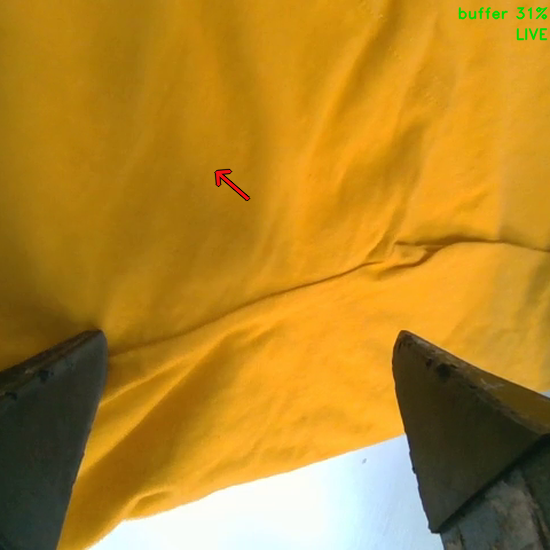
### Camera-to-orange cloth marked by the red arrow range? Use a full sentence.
The orange cloth marked by the red arrow sits 15.4 centimeters from the camera.

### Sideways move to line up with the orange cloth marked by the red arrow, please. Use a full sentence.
The TCP must translate sideways to align with the orange cloth marked by the red arrow, by 0.7 centimeters to the left.

